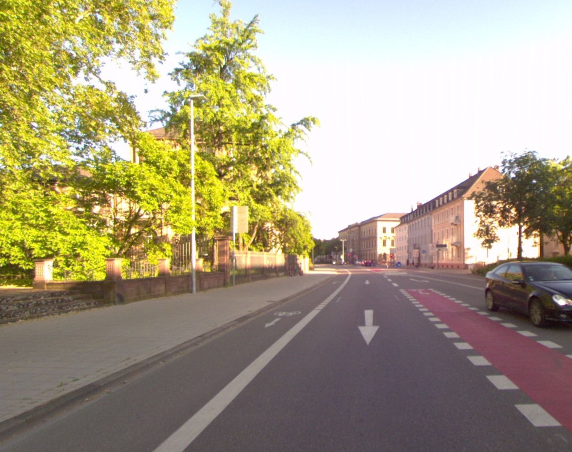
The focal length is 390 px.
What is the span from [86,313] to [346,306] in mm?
7652

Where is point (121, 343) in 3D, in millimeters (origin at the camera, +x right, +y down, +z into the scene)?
(-3047, 2315, 8374)

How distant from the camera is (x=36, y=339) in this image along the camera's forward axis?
29.4 feet

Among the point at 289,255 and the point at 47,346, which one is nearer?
the point at 47,346

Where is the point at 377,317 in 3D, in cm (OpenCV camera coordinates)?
(259, 256, 1050)

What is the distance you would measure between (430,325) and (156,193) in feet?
39.0

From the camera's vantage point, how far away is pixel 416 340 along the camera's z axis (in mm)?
7298

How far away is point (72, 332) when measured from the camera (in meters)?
9.75

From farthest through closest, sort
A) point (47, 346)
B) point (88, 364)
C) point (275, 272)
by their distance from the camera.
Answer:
1. point (275, 272)
2. point (47, 346)
3. point (88, 364)

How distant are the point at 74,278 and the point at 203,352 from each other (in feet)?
33.6

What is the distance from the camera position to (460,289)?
58.8ft

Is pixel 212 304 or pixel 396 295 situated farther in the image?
pixel 396 295

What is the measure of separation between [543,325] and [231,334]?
7.40 metres

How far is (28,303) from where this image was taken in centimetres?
1230

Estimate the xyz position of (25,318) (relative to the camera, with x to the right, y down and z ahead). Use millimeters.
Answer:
(-6125, 2343, 11180)

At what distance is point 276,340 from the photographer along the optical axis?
835 centimetres

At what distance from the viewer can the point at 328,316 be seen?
37.3 feet

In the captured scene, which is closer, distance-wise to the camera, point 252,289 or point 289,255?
point 252,289

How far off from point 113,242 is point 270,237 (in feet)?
79.3

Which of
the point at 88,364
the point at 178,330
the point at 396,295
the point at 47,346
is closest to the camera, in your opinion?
the point at 88,364

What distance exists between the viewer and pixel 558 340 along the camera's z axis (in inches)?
256

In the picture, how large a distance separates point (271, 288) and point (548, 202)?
21.6 metres

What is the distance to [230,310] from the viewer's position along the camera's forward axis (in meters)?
13.1
